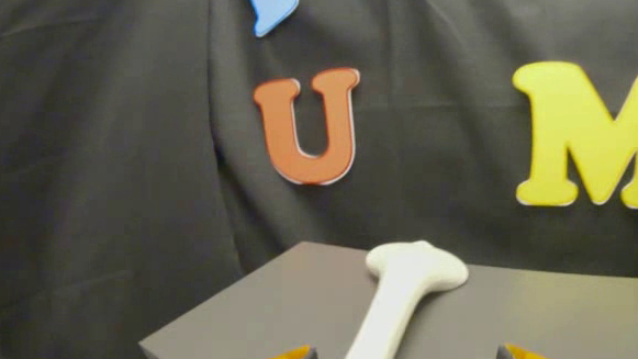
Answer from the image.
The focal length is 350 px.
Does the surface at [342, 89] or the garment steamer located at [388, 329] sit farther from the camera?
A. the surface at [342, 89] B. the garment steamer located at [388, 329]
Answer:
A. the surface at [342, 89]
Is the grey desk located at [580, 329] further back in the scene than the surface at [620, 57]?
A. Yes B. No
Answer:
B. No
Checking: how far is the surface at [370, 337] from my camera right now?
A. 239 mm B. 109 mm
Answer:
A. 239 mm
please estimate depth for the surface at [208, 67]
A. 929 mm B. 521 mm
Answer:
A. 929 mm
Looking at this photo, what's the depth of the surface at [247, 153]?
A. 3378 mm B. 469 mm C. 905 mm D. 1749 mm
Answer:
C. 905 mm
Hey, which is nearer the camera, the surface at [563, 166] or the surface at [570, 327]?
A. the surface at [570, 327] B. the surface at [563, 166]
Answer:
A. the surface at [570, 327]
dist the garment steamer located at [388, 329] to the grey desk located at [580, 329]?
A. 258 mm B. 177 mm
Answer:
B. 177 mm
